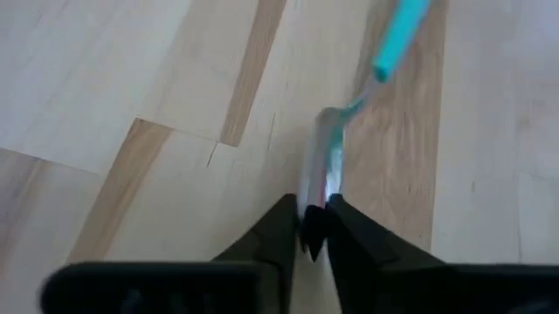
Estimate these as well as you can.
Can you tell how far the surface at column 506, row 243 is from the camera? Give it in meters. About 0.121m.
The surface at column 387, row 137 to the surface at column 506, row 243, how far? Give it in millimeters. 69mm or so.
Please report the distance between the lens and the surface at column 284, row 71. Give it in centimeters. 12.6cm or so.
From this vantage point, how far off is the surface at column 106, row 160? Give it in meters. Its depth is about 0.103m.
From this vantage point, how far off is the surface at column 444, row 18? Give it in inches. It's about 6.0in away.
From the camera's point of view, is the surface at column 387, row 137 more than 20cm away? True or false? false
